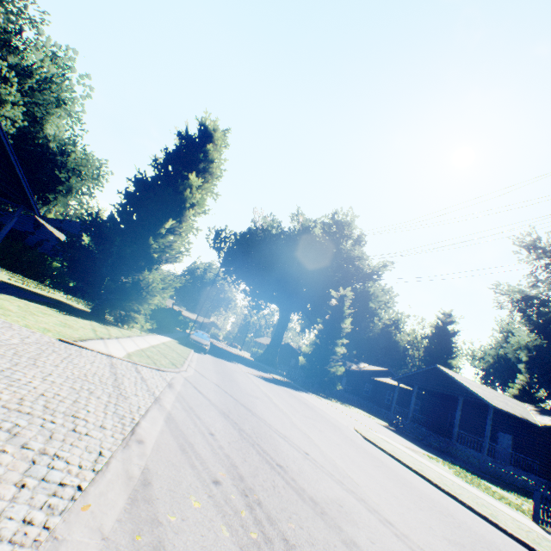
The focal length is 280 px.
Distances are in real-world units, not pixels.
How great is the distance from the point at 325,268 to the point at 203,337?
37164 millimetres

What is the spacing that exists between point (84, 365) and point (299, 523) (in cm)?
561

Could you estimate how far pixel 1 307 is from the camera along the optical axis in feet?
30.4

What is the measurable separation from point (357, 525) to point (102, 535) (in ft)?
11.9

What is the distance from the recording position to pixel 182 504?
296 cm

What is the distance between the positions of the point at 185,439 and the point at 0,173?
17.3 metres

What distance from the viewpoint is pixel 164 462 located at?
144 inches

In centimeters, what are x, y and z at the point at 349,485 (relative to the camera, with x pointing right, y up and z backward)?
(155, -436, -573)

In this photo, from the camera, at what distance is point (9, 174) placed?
565 inches

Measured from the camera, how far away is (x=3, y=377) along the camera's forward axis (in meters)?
4.17

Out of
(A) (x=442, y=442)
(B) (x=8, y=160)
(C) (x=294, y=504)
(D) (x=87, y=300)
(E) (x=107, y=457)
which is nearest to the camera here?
(E) (x=107, y=457)

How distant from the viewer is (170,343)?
19656 mm

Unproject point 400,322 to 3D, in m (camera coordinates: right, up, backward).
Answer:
(32.51, -12.18, -71.50)

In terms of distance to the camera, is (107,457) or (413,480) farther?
(413,480)

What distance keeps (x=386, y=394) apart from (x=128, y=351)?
36838mm

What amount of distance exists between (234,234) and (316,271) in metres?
20.5

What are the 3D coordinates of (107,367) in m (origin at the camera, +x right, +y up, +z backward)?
(-4.26, -2.32, -6.97)

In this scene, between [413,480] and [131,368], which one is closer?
[131,368]

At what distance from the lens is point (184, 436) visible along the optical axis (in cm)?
479

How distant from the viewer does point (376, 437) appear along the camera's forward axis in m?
13.9

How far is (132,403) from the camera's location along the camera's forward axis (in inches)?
207

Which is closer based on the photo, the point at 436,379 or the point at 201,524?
the point at 201,524

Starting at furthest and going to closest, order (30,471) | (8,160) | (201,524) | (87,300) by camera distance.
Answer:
1. (87,300)
2. (8,160)
3. (201,524)
4. (30,471)
